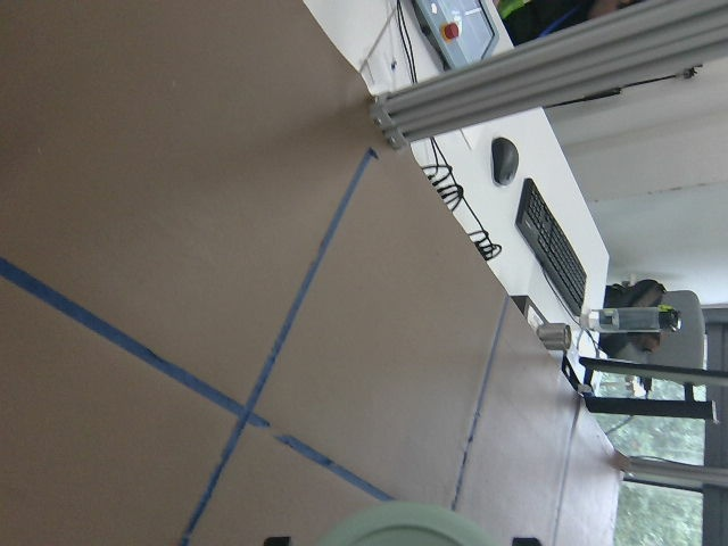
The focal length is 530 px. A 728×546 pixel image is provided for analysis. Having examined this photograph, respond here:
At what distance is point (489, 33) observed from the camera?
1.111m

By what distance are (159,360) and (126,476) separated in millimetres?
85

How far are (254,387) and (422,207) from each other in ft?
1.163

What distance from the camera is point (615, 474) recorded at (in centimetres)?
132.7

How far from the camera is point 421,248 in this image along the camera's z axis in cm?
70.4

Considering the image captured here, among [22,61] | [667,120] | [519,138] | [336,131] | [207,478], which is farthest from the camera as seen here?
[667,120]

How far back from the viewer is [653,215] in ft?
7.343

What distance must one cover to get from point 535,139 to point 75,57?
1.136 metres

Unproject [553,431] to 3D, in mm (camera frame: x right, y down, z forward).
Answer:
(364, 300, 1020)

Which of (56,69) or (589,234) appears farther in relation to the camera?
(589,234)

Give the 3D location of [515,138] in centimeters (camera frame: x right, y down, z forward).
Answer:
(34.6, -31.5, 121.0)

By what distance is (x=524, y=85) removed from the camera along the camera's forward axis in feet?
1.760

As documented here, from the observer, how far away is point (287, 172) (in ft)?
1.724

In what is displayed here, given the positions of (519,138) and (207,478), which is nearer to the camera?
(207,478)

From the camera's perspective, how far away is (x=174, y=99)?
43.5cm

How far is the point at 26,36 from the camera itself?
0.352 m

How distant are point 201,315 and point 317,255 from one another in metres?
0.152

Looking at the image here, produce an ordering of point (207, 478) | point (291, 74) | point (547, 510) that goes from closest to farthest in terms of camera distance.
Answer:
point (207, 478) → point (291, 74) → point (547, 510)

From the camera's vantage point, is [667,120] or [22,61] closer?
[22,61]

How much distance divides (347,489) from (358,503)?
2.6cm

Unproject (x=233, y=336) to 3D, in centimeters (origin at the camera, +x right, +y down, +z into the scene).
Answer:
(-11.4, 5.2, 46.1)

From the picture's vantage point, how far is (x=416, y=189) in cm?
70.7

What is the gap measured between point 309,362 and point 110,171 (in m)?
0.253
